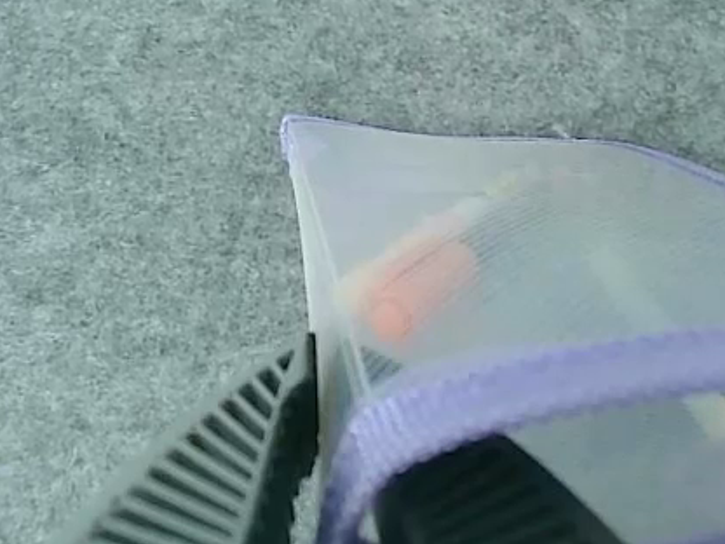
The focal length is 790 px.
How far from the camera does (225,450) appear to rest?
106 mm

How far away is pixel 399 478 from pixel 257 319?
18.7 centimetres

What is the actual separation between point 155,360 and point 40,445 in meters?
0.046

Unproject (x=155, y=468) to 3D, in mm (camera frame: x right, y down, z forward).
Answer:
(-26, 24, 101)

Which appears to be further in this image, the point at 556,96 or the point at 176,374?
the point at 556,96

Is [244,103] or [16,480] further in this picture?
[244,103]

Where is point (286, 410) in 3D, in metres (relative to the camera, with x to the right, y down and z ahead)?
(-0.011, 0.020, 0.118)

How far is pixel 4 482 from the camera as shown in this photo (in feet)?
0.892

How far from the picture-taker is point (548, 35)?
30.6 cm

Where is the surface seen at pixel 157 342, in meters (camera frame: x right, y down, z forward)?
(-0.072, 0.025, 0.281)

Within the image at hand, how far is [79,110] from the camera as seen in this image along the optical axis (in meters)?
0.298

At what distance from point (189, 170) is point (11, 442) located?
111 millimetres

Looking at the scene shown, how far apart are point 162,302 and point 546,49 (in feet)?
0.575

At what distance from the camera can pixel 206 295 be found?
28.5cm

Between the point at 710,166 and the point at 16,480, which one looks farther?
the point at 710,166

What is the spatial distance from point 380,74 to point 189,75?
74mm

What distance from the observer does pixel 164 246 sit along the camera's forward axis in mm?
288

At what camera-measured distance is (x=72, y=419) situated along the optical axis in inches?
10.87

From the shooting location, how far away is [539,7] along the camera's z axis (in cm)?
30.8

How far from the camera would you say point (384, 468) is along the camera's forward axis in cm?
10.0
